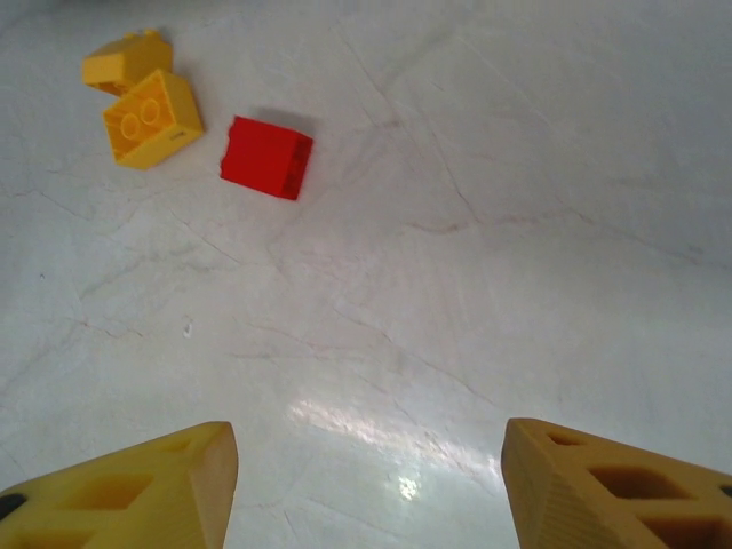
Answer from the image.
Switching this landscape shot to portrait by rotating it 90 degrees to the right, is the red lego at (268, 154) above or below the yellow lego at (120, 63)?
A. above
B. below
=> B.
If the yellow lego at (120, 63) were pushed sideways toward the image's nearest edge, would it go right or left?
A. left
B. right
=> A.
